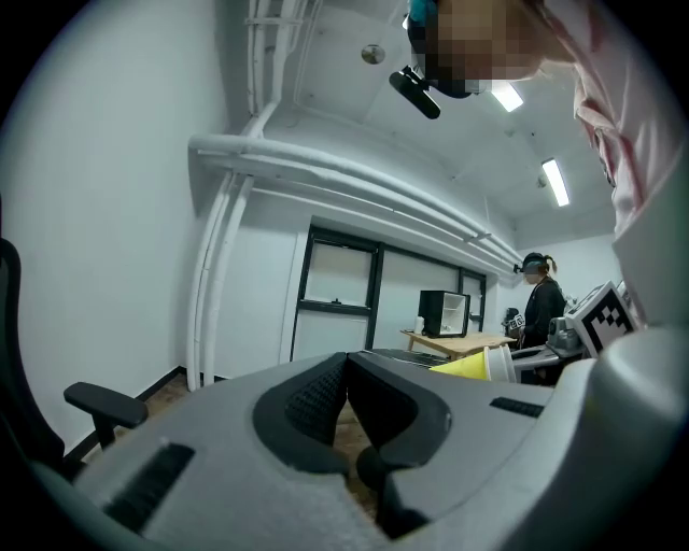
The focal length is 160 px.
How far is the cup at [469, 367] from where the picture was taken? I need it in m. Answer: About 0.136 meters
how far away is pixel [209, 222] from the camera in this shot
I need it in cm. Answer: About 105.0 centimeters
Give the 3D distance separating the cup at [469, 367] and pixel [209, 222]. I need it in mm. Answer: About 1574 millimeters
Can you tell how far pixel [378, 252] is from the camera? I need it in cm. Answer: About 195.9 centimeters
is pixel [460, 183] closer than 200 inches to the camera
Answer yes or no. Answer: Yes
